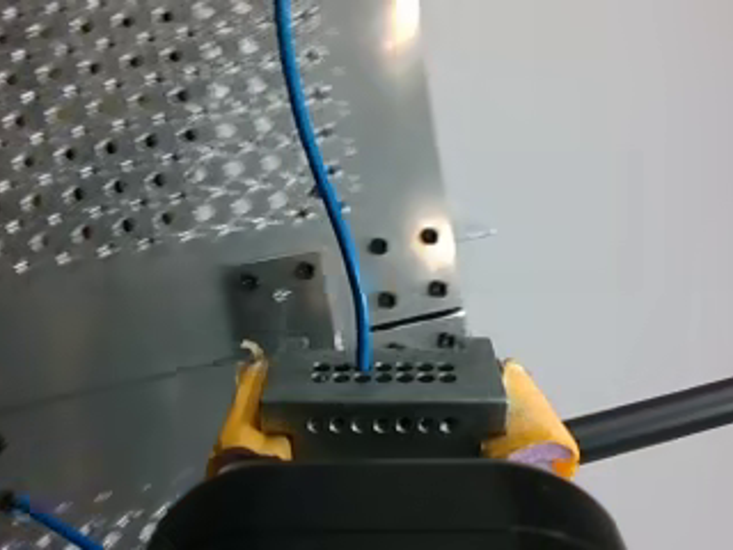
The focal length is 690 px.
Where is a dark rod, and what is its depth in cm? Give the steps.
Location: (708, 402)
Edge pixels: (709, 384), (720, 424)
Apparent size = √((720 − 709)² + (424 − 384)²) = 41 px
Physical size ≈ 2.7 cm
Depth = focal length × physical size / apparent size = 690 × 2.7 / 41 = 45.4 cm
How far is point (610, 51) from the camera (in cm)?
43.7
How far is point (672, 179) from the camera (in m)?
0.453
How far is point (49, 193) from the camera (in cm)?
34.7
